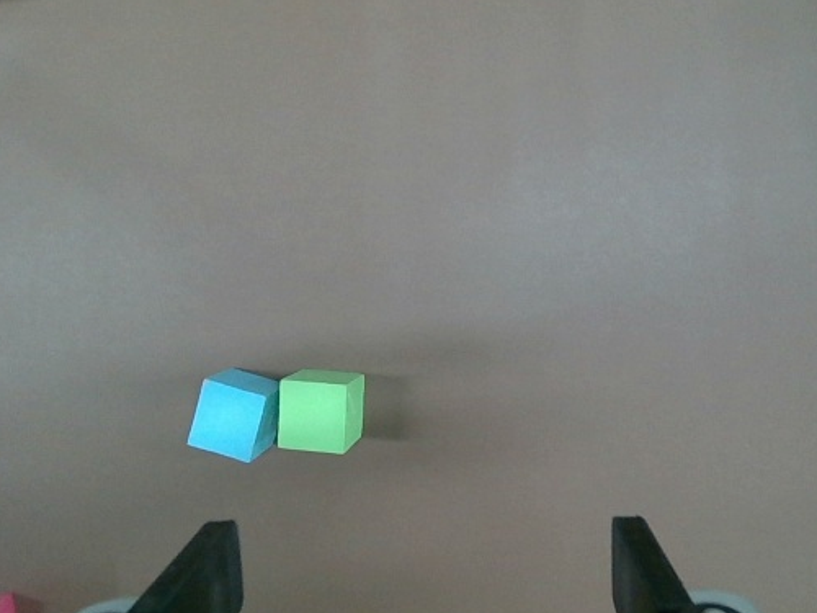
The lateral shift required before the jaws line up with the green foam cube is 110 millimetres left.
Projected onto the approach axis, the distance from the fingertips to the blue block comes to 375 millimetres.
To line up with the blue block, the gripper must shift left.
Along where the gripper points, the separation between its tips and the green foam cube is 368 millimetres.
